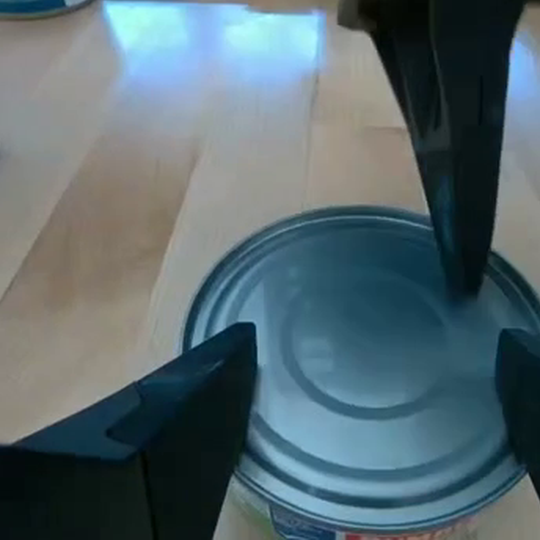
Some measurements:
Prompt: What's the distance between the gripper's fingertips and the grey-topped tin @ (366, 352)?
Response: The separation between the fingertips and the grey-topped tin @ (366, 352) measures 0.6 cm.

